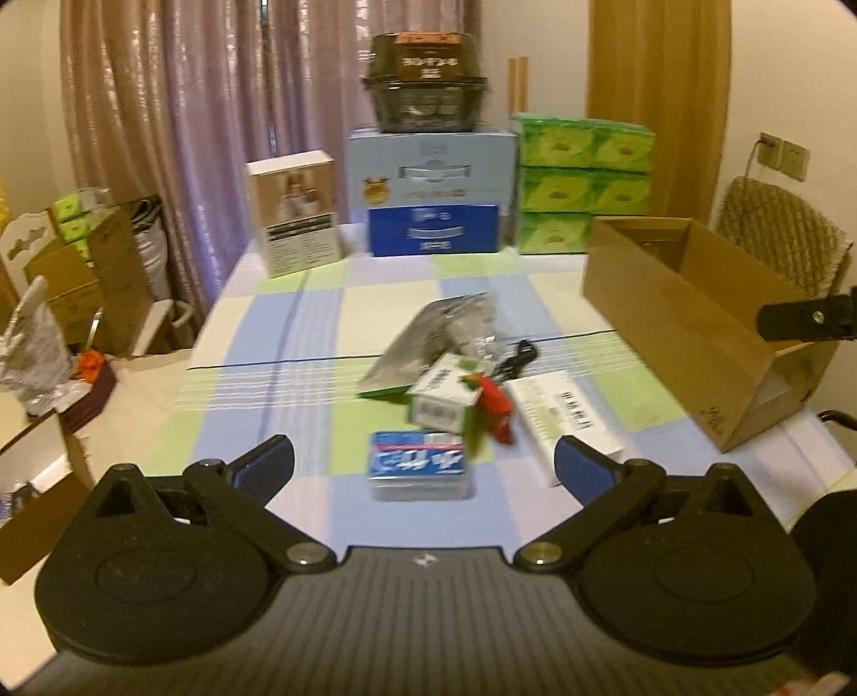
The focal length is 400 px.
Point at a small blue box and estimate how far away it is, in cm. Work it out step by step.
Pixel: (438, 228)
Edge pixels: (369, 232), (499, 227)
Size in pixels = √((499 − 369)² + (232 − 227)²) = 130 px
Physical size ≈ 22.8 cm
Depth = focal length × physical size / size in pixels = 400 × 22.8 / 130 = 70.2 cm
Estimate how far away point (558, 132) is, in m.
0.57
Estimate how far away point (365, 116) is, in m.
1.41
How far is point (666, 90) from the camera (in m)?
0.71
